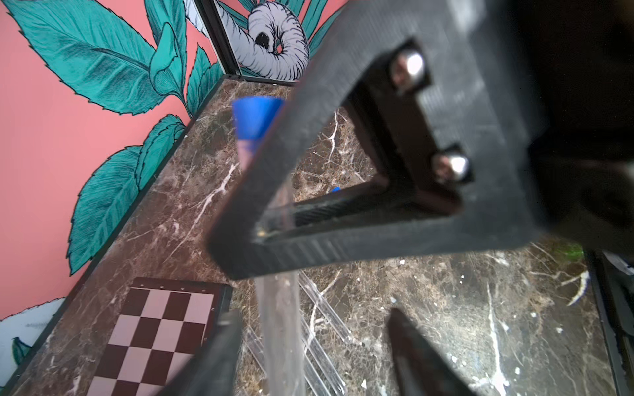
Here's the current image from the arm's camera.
<question>Check which of the spot at (201, 17) and the spot at (138, 281) is farther from the camera.</question>
<answer>the spot at (201, 17)</answer>
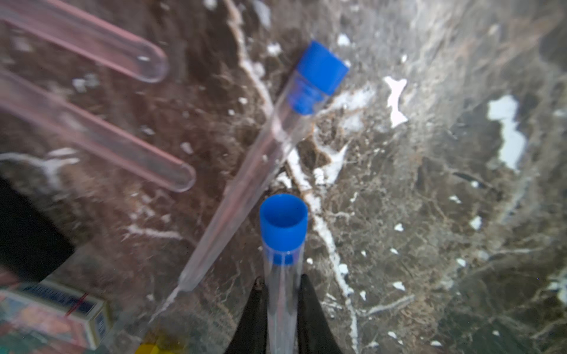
<question>Check which of the spot at (514, 209) and the spot at (456, 270) is farther from the camera.</question>
<answer>the spot at (456, 270)</answer>
